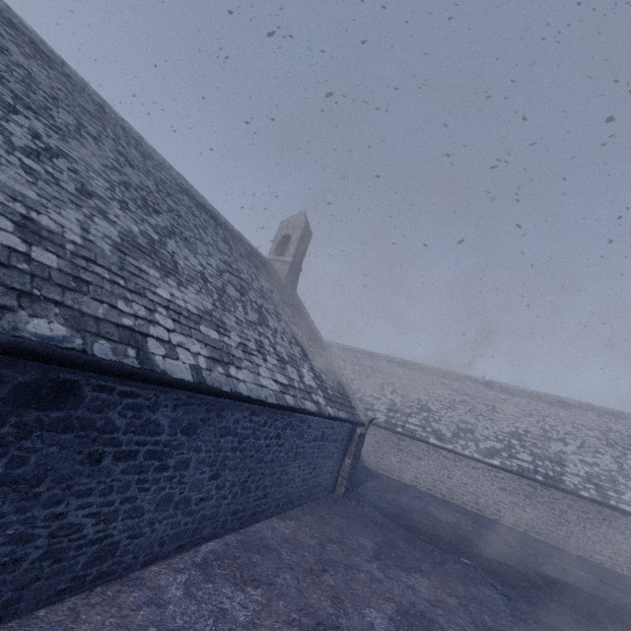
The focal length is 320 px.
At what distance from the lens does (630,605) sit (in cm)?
1094

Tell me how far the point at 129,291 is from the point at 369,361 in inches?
1034

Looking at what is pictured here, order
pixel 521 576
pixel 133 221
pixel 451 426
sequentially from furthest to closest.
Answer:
pixel 451 426
pixel 521 576
pixel 133 221

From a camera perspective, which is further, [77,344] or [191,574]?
[191,574]

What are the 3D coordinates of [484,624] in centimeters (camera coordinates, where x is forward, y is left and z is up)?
(657, -352, -643)

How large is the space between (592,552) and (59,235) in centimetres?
2483

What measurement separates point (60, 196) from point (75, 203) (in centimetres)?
23

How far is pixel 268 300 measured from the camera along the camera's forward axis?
1180 cm

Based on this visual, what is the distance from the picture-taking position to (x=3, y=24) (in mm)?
6645

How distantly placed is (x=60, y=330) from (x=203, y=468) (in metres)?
3.54

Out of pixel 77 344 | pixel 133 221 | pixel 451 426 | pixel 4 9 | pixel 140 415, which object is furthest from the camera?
pixel 451 426

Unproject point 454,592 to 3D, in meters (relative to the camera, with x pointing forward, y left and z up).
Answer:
(7.55, -3.32, -6.62)

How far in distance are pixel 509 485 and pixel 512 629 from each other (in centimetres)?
1378

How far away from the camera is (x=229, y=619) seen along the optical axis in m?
4.44

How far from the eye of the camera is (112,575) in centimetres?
443

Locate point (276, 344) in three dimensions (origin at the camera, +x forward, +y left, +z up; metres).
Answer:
(9.59, 1.18, -0.88)

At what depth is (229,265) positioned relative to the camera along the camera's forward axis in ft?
32.7

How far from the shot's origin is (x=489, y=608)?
7316 mm

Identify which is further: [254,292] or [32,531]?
[254,292]

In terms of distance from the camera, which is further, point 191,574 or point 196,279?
point 196,279

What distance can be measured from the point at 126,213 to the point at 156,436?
13.9 ft

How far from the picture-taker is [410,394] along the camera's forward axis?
24797mm

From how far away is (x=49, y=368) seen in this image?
11.0 feet
